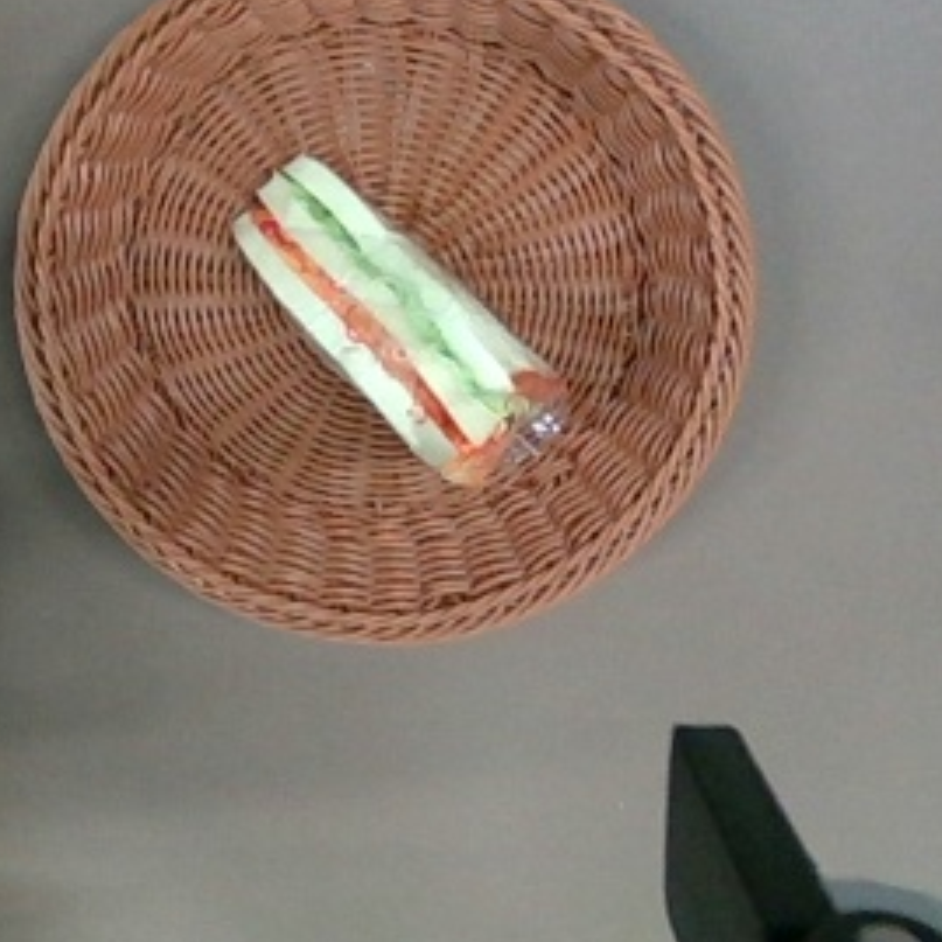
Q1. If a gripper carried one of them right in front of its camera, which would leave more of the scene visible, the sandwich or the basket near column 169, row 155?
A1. the sandwich

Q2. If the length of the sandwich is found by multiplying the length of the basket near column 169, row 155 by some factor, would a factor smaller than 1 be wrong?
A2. no

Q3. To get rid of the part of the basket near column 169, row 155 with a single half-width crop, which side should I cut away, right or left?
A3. left

